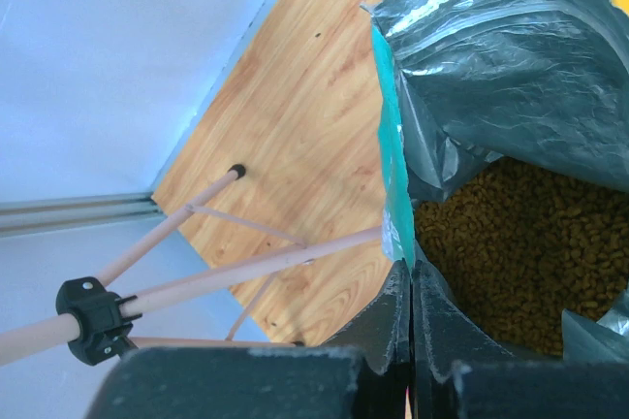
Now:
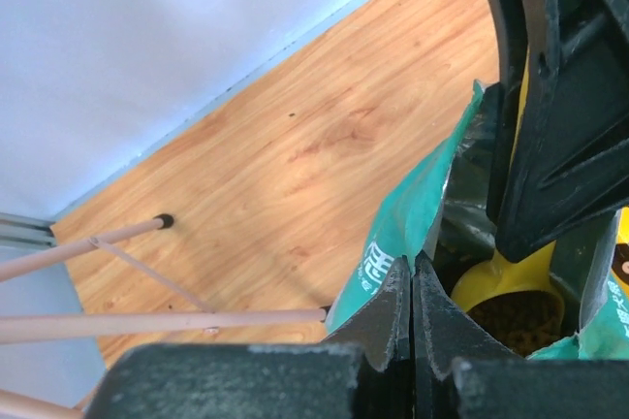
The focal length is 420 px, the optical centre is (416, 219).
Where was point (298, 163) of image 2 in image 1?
[339, 84]
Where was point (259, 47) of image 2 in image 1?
out of view
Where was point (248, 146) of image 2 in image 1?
[287, 80]
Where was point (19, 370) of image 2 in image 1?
[177, 315]
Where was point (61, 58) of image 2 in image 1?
[97, 45]
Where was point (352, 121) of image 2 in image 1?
hidden
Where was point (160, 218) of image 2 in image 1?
[233, 170]
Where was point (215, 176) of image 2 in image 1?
[267, 117]
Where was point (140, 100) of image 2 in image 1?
[176, 62]
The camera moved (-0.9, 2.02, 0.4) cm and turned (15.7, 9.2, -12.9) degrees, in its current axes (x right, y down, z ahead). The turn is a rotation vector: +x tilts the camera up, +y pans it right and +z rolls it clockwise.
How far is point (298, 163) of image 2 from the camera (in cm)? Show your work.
Same point in image 1: (339, 84)
Lens distortion: small
Corrected for the turn = (339, 84) rotated by (-15.7, -9.2, 12.9) degrees = (292, 179)
Disparity in y = 179 - 163 = 16 px
Pixels from centre = 179 - 219 = -40 px
Depth = (focal length * move down - pixels from centre * move ahead) / disparity = (420 * 2.02 - (-40) * 0.4) / 16 = (848.4 - (-16)) / 16 = 864.4 / 16 = 54.0 cm
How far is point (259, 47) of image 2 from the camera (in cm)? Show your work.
Same point in image 1: out of view, so can't triangulate
Depth by eye ≈ 56.1 cm
